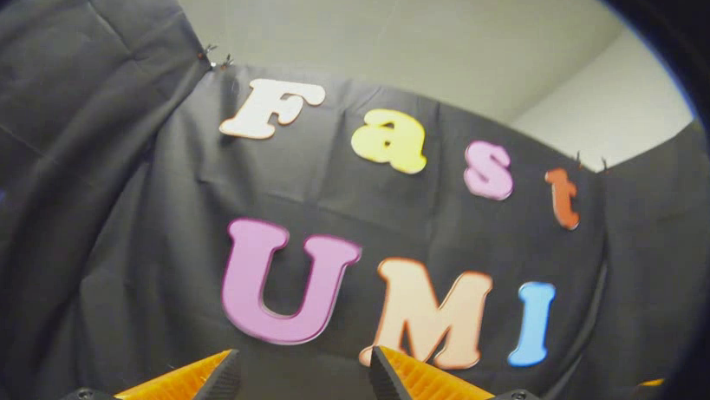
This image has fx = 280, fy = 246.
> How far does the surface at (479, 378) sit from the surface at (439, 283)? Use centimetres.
It comes to 32.9 centimetres.
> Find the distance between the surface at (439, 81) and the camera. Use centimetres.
173.2 centimetres or so.
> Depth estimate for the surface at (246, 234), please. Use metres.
That's 0.618 metres.
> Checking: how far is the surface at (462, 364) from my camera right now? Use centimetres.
Roughly 54.4 centimetres from the viewpoint.
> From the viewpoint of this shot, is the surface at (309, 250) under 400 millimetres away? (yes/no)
No
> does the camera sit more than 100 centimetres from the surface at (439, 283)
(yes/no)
No
